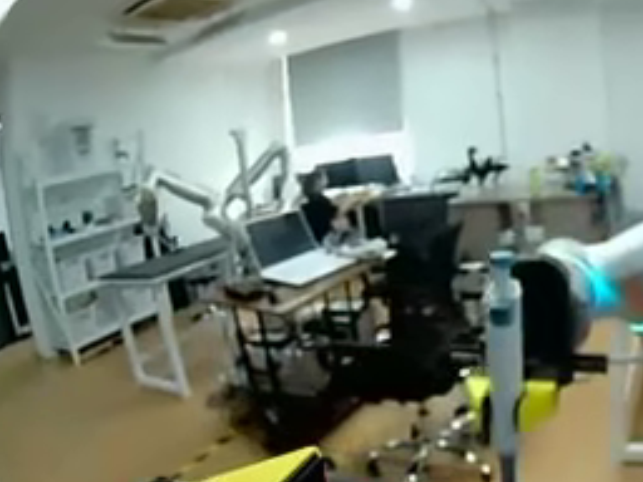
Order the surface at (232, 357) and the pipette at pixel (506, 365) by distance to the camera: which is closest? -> It's the pipette at pixel (506, 365).
